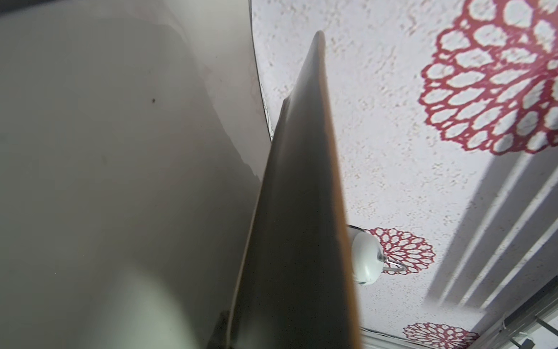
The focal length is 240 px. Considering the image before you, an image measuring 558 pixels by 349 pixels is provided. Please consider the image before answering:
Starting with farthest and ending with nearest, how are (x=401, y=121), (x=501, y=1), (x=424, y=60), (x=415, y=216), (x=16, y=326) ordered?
(x=415, y=216) → (x=401, y=121) → (x=424, y=60) → (x=501, y=1) → (x=16, y=326)

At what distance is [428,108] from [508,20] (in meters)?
0.085

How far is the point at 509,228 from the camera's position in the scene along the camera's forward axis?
1.228ft

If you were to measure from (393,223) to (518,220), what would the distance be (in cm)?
15.1

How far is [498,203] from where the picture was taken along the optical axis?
1.153 feet

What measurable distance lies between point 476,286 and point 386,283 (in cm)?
15.9

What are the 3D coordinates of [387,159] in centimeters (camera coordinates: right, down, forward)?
(14.8, -1.8, 35.0)

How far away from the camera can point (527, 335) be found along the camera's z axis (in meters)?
0.475

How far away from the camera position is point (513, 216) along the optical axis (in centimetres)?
35.9

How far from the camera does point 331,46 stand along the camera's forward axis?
269mm

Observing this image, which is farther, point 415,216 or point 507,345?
point 507,345

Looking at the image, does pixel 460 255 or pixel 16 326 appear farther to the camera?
pixel 460 255

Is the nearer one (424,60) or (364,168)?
(424,60)

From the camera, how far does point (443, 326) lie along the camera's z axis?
0.634m

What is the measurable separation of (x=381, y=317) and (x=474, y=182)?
20.97 inches

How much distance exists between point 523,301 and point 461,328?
7.62 inches

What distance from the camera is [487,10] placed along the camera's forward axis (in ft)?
0.738

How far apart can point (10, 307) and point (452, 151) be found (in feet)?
1.293

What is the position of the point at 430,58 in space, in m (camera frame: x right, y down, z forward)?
(0.147, -0.106, 0.257)

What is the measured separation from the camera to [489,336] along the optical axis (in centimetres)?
58.1

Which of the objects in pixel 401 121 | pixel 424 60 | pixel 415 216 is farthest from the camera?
pixel 415 216

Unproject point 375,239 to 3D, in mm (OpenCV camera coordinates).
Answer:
(97, 63, 252)

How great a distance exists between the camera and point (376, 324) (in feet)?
2.496
